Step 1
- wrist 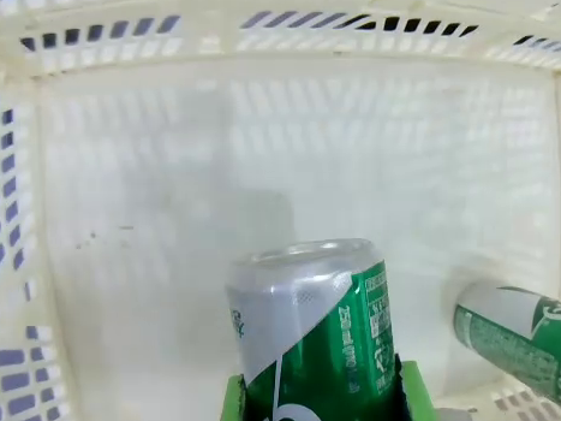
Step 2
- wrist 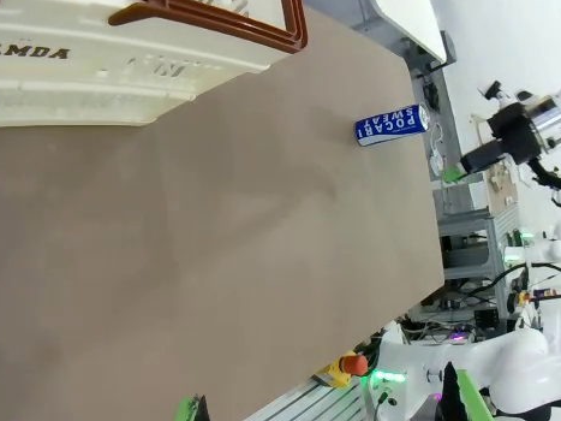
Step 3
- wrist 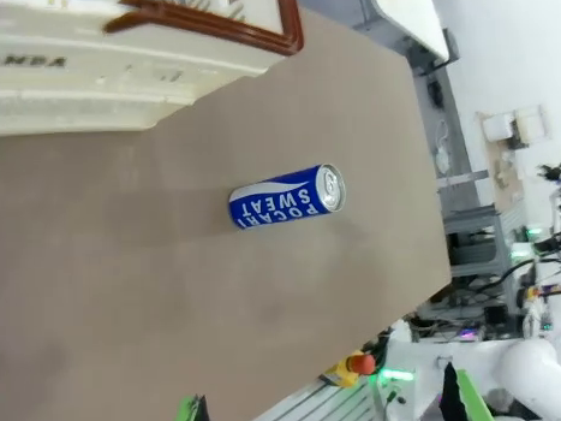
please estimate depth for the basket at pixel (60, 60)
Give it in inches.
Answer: Around 9 in.
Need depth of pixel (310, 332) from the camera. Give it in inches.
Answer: Around 23 in.
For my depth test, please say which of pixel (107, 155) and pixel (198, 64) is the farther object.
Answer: Pixel (107, 155).
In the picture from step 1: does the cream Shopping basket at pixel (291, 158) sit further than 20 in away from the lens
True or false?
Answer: False.
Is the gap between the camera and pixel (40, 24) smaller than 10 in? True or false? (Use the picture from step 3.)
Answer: True.
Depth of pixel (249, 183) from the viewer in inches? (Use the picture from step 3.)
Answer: Around 21 in.
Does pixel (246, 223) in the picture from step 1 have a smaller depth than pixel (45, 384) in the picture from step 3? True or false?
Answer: True.
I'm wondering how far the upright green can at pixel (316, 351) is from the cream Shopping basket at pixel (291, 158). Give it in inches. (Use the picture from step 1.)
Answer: Around 6 in.
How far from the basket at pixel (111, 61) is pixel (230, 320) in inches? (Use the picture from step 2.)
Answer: Around 12 in.
